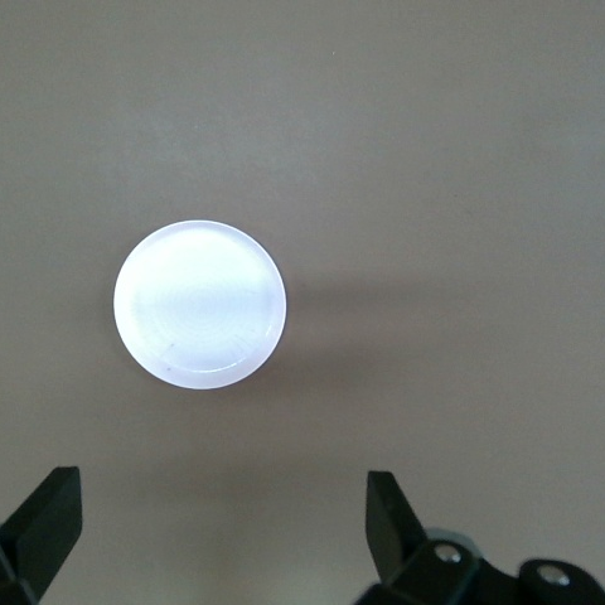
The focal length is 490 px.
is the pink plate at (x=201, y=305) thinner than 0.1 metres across no
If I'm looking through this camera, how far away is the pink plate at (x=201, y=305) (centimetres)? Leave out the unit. 54.2
